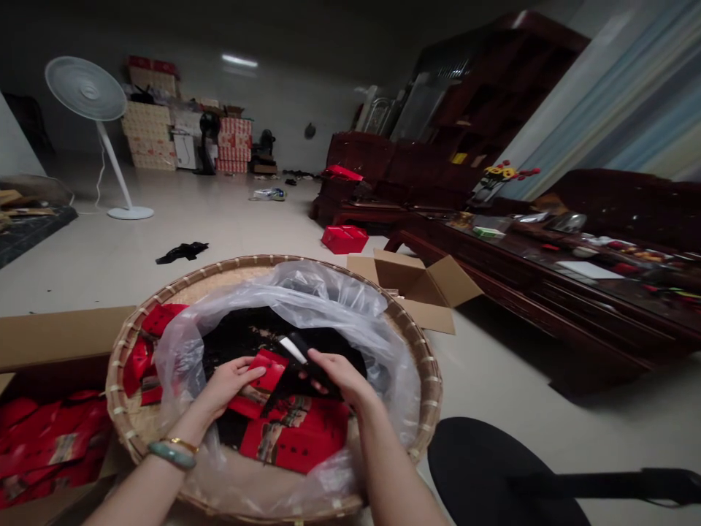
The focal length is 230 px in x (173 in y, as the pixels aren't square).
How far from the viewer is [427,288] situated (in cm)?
133.9

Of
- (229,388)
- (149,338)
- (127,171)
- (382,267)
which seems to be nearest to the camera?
(229,388)

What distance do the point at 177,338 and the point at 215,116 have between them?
15.854 feet

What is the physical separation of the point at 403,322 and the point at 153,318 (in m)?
0.610

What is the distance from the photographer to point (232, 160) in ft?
13.423

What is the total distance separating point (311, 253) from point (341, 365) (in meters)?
1.436

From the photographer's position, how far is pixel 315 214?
246.4 centimetres

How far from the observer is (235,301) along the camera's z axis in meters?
0.399

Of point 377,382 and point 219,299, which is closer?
point 219,299

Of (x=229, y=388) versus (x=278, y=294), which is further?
(x=278, y=294)

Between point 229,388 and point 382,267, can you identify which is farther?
point 382,267

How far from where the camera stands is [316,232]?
2158 mm

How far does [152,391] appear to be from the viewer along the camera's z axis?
0.351 metres

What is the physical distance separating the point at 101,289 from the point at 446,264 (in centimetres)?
183.8

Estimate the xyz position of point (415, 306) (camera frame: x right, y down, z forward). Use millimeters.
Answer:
(242, 225, 993)

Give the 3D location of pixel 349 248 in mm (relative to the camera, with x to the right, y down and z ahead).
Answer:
(-16, -157, 1925)

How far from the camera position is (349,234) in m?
1.903

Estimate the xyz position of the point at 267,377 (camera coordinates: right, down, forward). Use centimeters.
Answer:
(-14.3, 26.6, 37.6)

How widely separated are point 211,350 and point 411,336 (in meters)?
0.480

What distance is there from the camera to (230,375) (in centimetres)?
34.4

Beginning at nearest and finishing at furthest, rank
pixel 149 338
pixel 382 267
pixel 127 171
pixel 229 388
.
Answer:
pixel 229 388 → pixel 149 338 → pixel 382 267 → pixel 127 171

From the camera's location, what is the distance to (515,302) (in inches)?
55.82

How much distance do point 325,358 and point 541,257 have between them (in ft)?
6.553
